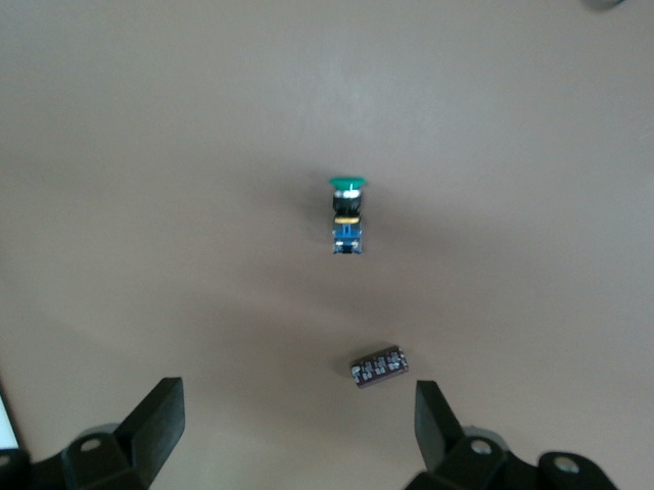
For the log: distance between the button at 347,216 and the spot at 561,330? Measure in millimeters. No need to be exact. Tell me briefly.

Around 282 mm.

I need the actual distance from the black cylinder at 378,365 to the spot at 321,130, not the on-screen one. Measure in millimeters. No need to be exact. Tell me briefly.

Roughly 273 mm in a straight line.

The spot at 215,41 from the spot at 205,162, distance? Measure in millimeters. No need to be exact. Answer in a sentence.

It comes to 126 mm.

